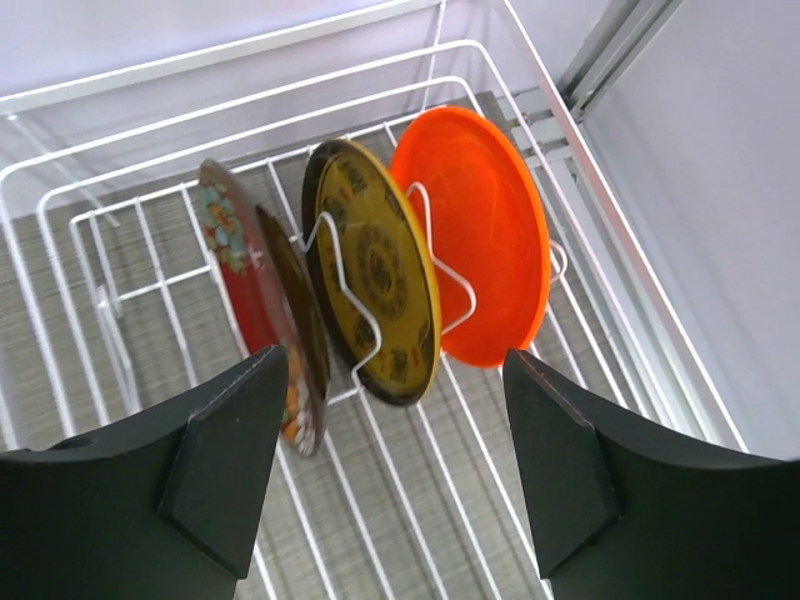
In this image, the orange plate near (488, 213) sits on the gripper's right.
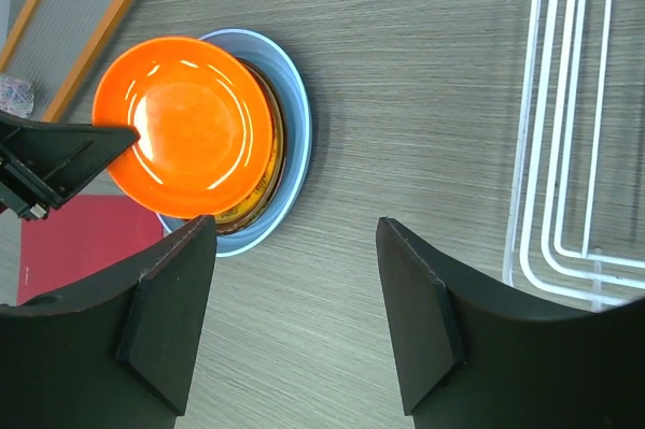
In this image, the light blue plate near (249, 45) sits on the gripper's left.
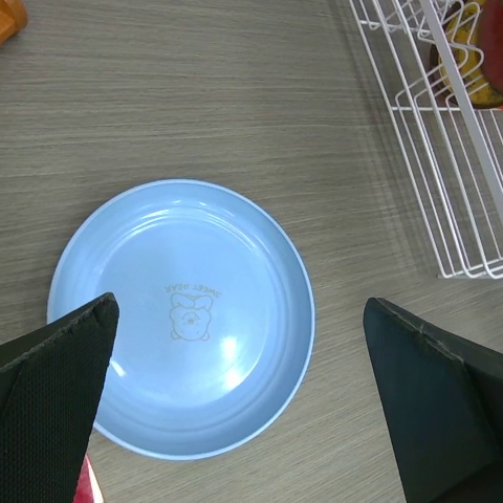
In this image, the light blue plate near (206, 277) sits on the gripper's left.
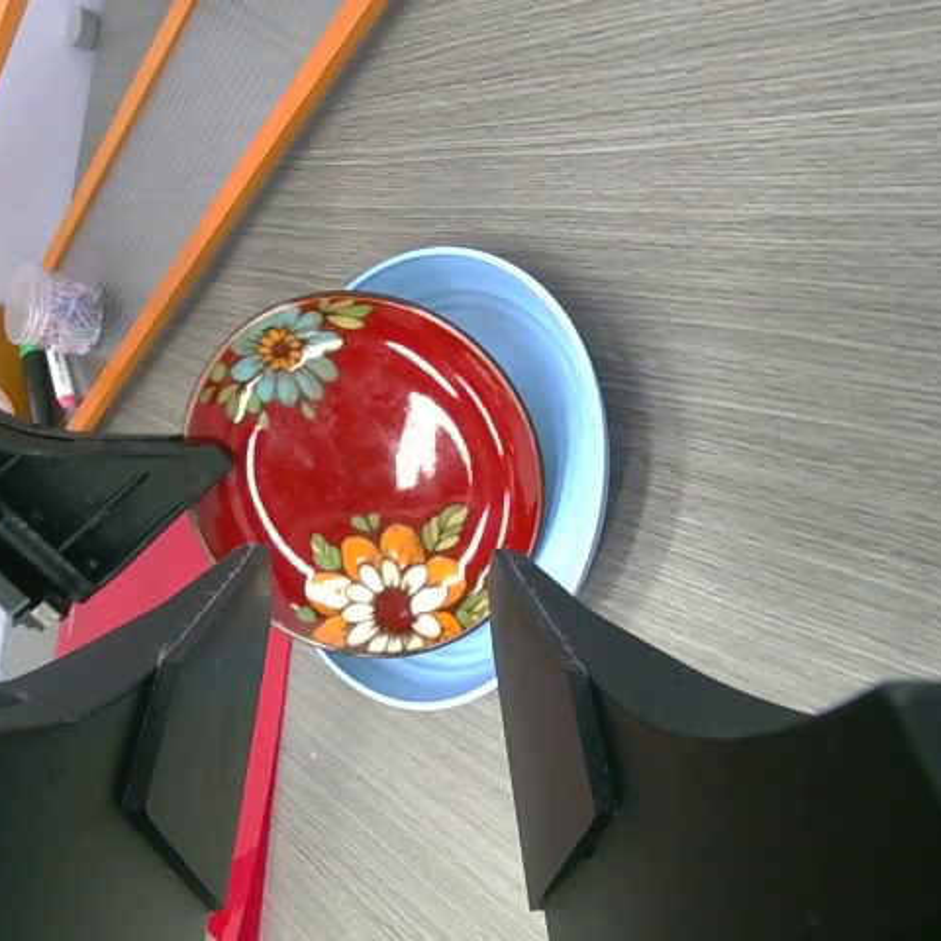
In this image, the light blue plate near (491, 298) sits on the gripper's right.
